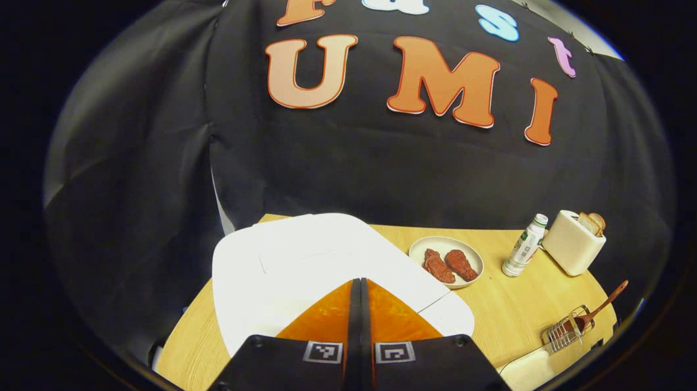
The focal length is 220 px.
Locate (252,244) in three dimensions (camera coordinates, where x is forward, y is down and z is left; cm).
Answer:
(24.3, 7.1, 12.3)

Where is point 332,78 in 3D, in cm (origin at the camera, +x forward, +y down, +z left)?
(54.1, -40.1, 5.4)

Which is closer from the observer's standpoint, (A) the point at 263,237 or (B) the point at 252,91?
(A) the point at 263,237

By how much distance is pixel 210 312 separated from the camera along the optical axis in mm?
273

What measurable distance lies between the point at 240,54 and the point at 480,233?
1.11 meters

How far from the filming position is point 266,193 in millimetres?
768

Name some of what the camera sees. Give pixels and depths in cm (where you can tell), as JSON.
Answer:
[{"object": "small bottle", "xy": [525, 246], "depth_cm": 33.3}, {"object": "white rice cooker", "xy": [306, 266]}]

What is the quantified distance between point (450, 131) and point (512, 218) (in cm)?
46.3

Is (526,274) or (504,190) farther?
(504,190)

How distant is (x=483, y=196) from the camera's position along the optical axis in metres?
0.62

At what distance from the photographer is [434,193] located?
65.1 cm

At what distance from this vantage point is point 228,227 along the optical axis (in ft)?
2.82

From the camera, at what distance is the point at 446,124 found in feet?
1.80

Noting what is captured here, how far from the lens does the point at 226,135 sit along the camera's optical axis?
681 mm

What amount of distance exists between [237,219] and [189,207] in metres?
0.24

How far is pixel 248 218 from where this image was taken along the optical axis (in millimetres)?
844

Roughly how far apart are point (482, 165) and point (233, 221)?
1021 millimetres

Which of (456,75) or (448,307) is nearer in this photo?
(448,307)
